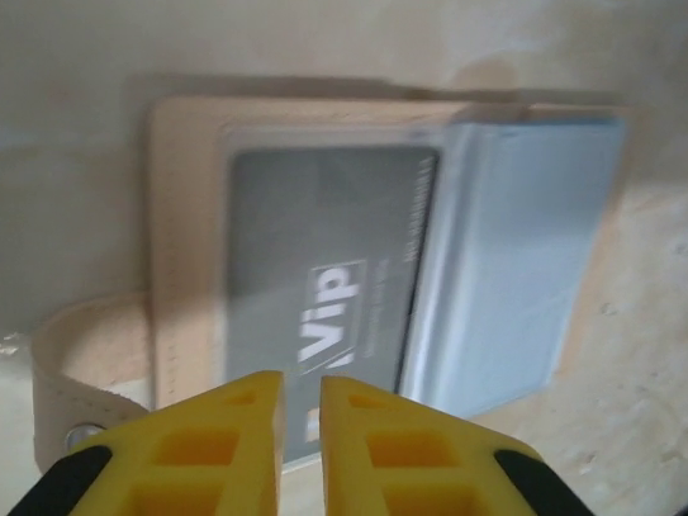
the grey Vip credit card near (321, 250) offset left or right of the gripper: 0.4 centimeters to the right
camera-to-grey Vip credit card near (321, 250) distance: 11.7 centimeters
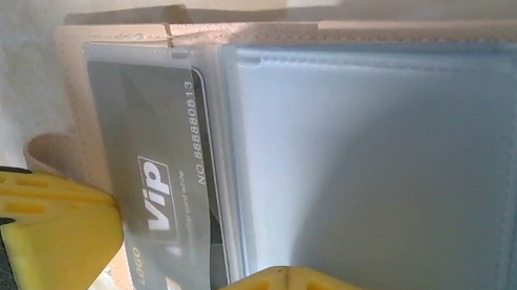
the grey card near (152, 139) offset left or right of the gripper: 3.9 centimeters to the left
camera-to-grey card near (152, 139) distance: 11.8 centimeters
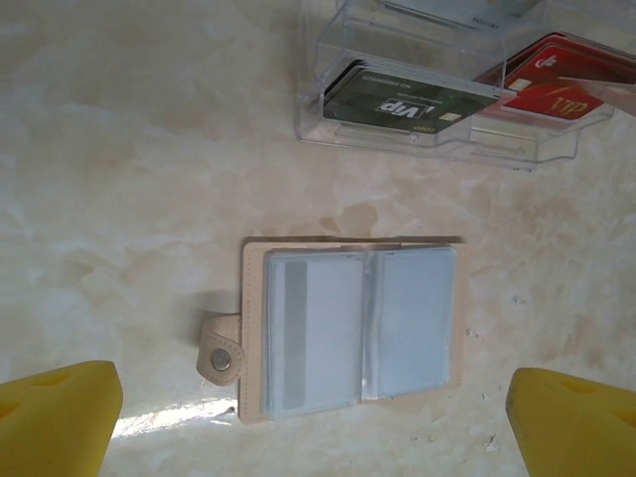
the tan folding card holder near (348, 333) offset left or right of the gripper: 2.1 centimeters to the right
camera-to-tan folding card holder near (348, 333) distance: 23.6 centimeters
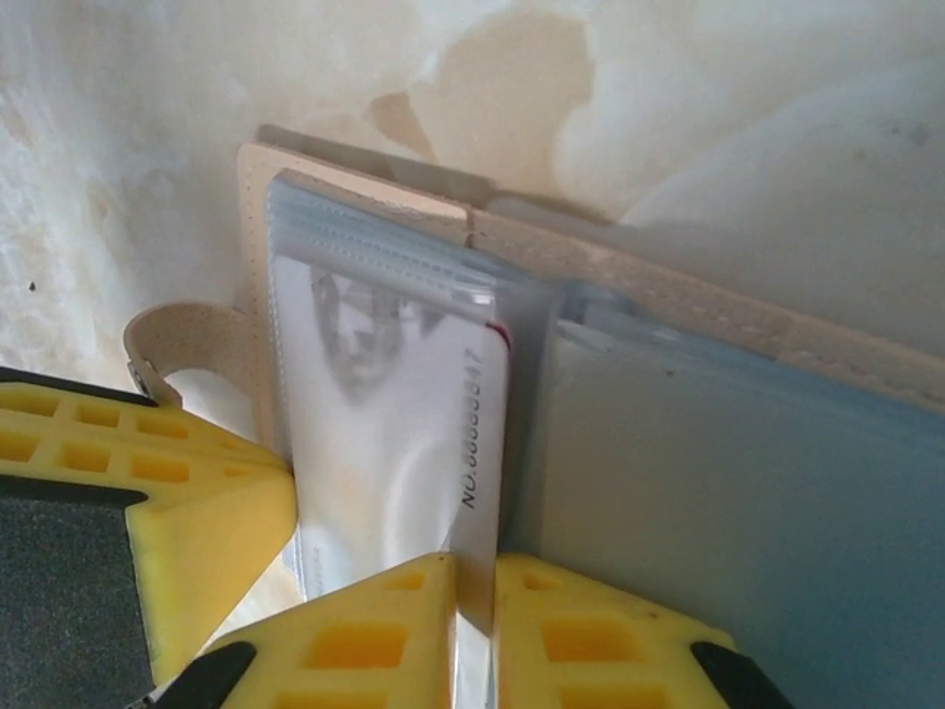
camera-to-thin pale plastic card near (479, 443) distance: 8.4 centimeters
